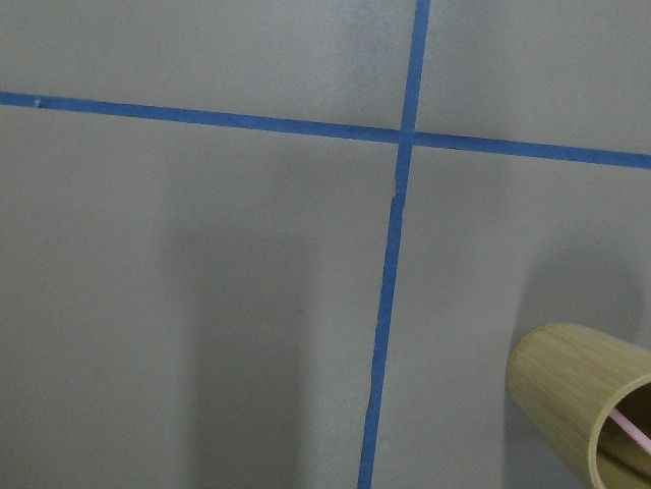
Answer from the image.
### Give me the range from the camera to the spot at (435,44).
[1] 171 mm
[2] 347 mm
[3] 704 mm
[2]

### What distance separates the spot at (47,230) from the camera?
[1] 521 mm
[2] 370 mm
[2]

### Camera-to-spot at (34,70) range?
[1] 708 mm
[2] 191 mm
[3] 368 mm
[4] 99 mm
[3]

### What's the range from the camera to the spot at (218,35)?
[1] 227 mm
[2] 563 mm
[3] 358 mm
[3]

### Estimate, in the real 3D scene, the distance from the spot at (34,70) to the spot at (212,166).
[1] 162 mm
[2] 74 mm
[1]

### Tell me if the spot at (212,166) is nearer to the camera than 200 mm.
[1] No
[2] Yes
[1]

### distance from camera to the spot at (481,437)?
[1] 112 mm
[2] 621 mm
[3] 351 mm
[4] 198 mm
[3]

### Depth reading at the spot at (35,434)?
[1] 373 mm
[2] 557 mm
[1]

